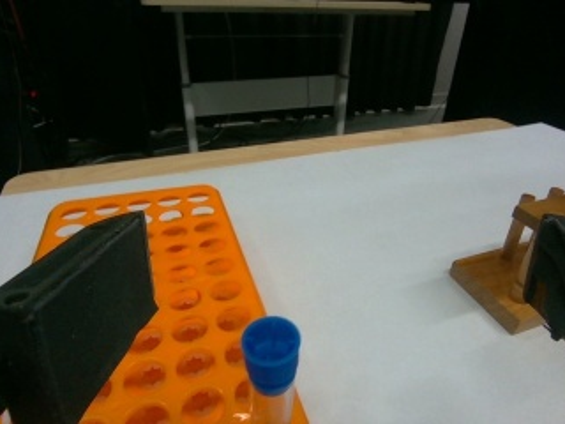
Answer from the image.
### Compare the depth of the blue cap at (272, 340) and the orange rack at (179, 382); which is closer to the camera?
the blue cap

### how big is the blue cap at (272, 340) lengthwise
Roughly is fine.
2 centimetres

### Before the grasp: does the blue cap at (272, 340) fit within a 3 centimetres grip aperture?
yes

